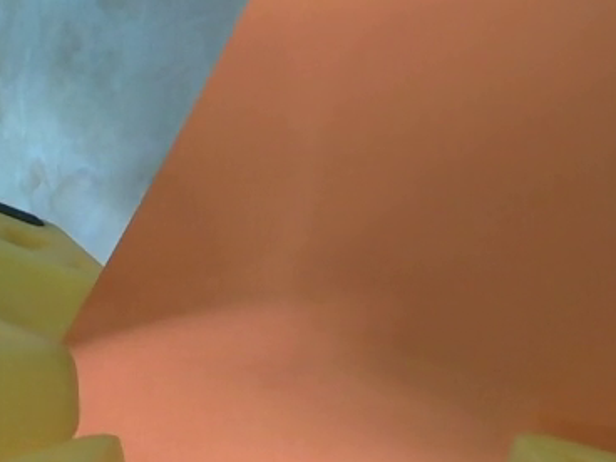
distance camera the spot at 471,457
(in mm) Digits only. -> 112
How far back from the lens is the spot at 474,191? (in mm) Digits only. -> 111
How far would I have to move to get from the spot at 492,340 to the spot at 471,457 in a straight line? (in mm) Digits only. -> 21
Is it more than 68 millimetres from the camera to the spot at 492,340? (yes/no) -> Yes.
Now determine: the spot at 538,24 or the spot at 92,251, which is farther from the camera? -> spot at 92,251
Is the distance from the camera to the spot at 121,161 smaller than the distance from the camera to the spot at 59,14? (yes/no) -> Yes.
